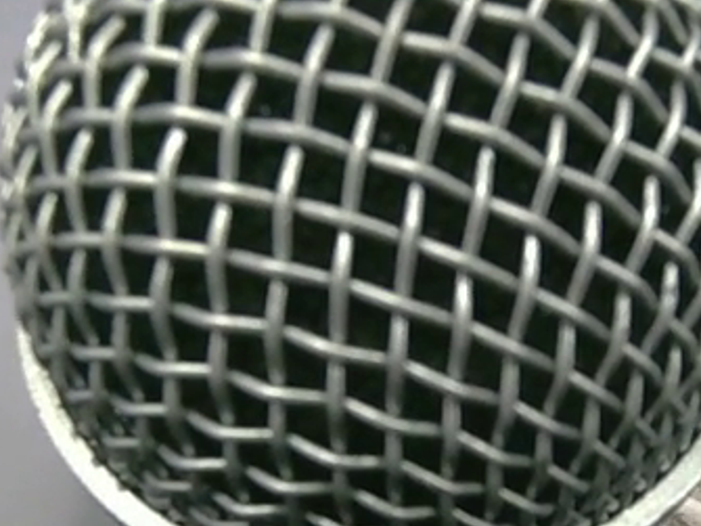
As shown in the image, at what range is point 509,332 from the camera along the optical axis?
0.060 meters

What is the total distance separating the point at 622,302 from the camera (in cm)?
6.1

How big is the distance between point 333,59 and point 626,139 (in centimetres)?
2.2

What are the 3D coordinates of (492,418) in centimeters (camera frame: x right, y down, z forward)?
(1.1, 1.2, 6.0)

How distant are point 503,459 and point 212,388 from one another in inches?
0.89

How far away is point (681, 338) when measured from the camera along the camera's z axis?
6.4 cm

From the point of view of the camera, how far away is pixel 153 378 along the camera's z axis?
64 millimetres

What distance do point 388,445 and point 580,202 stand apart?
2.3 cm

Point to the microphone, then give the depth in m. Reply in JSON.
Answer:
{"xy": [394, 208], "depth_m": 0.060}

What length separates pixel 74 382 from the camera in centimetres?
6.9

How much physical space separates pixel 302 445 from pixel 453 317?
0.59 inches

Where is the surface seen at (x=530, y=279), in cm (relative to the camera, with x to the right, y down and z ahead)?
(1.3, 0.1, 6.0)

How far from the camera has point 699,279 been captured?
0.212 feet

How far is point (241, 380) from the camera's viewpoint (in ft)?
0.202

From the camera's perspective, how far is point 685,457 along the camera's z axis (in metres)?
0.070
